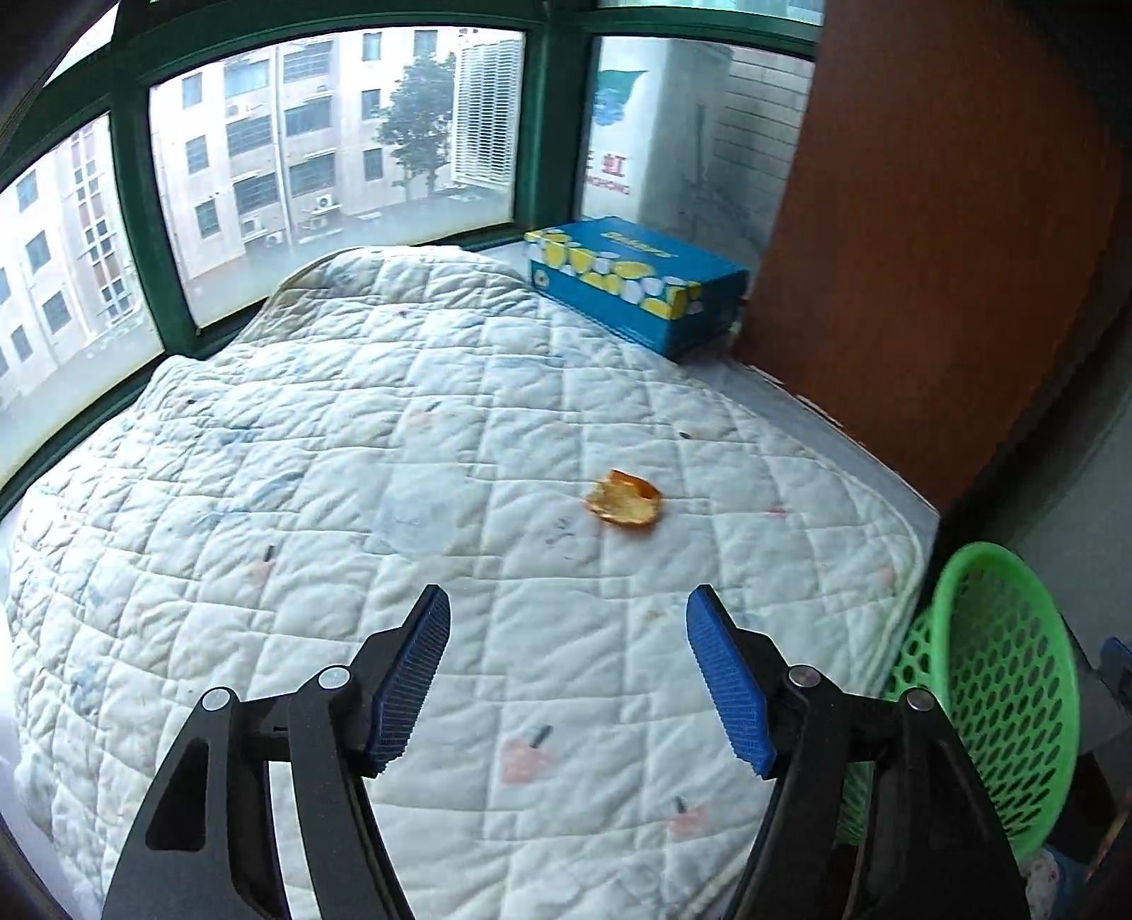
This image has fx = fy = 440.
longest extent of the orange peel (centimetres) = 4.8
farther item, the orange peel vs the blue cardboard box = blue cardboard box
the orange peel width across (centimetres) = 3.3
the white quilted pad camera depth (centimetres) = 34.2
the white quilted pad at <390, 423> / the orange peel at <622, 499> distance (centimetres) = 20.0
